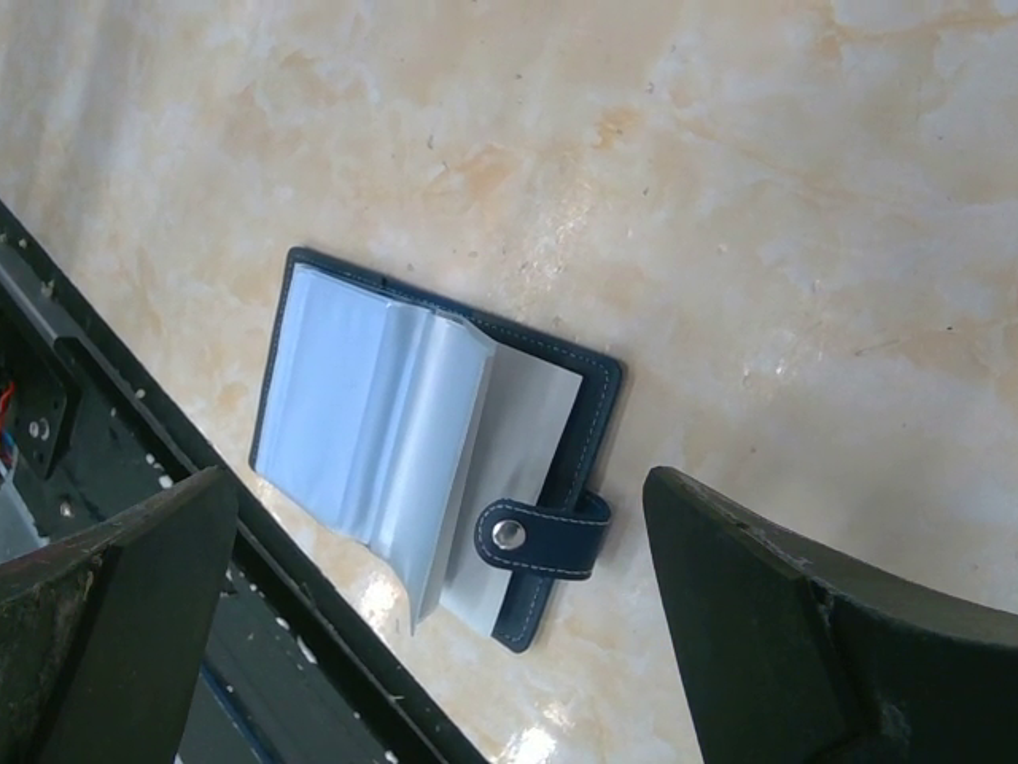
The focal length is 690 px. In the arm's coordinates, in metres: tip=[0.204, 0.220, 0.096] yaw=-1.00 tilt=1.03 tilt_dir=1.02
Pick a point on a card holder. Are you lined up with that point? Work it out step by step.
Card holder: at (538, 541)
Spot straight below the gripper: (592, 457)
Error right in the image ≈ -0.008 m
Error up in the image ≈ -0.024 m
Image right, in the arm's axes = (cos(yaw), sin(yaw)) = (cos(-1.00), sin(-1.00)) = (0.540, -0.841)
Image up, in the arm's axes = (-sin(yaw), cos(yaw)) = (0.841, 0.540)
Move = error right × image right + error up × image up = -0.008 × (0.540, -0.841) + (-0.024) × (0.841, 0.540) = (-0.025, -0.006) m
New position = tip + move = (0.204, 0.220) + (-0.025, -0.006) = (0.179, 0.214) m
Distance to move = √((-0.025)² + (-0.006)²) = 0.026 m
Lined up (within 0.02 m)? 0.026 ≥ 0.02, so no
